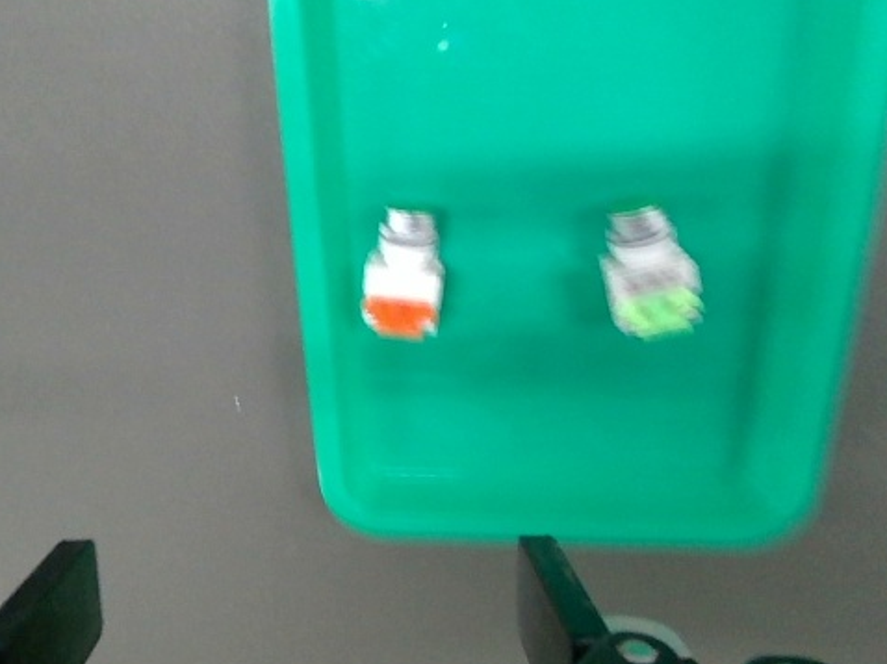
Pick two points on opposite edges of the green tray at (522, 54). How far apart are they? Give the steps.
Actual span ≈ 26.3 cm
Edge pixels: (290, 203), (878, 203)
Apparent span = 878 − 290 = 588 px
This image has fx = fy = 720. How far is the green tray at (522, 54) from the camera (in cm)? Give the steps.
Depth = focal length × actual span / apparent span = 720 × 26.3 / 588 = 32.2 cm
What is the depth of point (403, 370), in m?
0.404
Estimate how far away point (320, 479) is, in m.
0.408
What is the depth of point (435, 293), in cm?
35.7
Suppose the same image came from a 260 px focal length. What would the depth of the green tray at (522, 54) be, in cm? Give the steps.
Depth = focal length × actual span / apparent span = 260 × 26.3 / 588 = 11.6 cm
